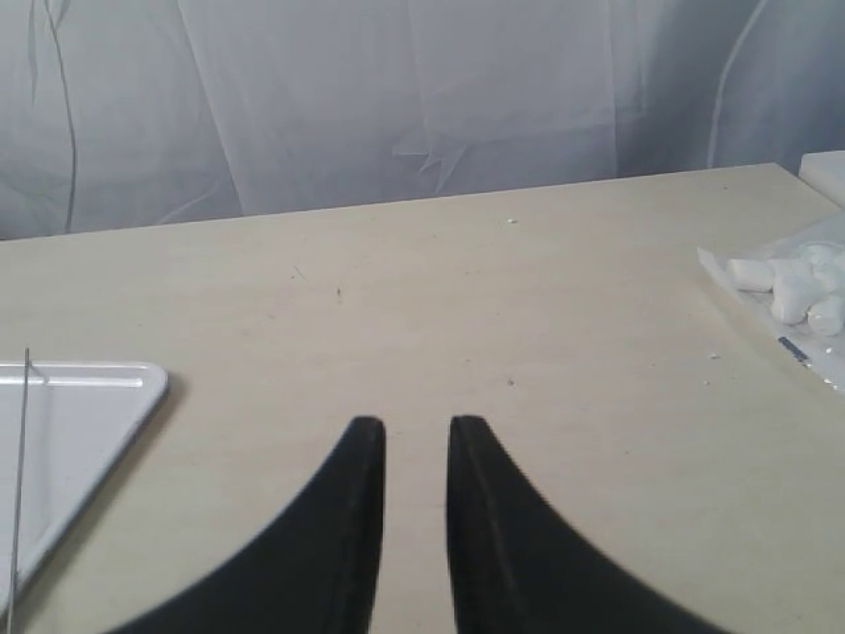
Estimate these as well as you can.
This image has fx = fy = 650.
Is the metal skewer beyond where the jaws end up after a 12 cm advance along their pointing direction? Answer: yes
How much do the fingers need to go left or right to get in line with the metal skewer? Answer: left 25.2 cm
